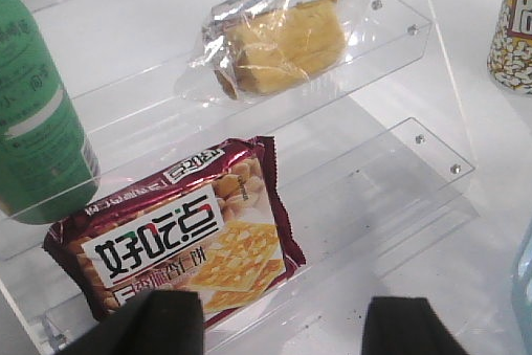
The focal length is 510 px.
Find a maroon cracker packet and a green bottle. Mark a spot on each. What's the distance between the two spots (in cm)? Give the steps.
Maroon cracker packet: pixel (203, 225), depth ≈ 32.2 cm
Green bottle: pixel (17, 131), depth ≈ 26.3 cm
Gap across the image ≈ 9.8 cm
Depth gap = 32.2 − 26.3 = 5.9 cm
Total distance = √(gap across the image² + depth gap²) = √(9.8² + 5.9²) = 11.4 cm
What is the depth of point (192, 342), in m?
0.10
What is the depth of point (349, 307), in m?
0.40
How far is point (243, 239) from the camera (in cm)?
34.7
